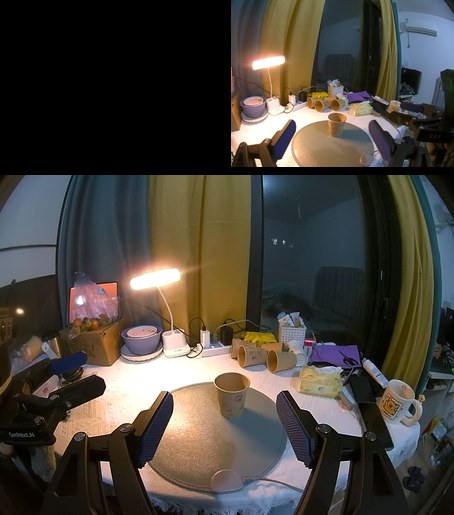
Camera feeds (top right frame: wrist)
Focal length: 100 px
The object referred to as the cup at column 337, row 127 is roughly 10.2 centimeters long.
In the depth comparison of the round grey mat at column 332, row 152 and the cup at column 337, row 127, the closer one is the round grey mat.
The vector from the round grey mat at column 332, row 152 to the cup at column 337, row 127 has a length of 10.0 centimeters.
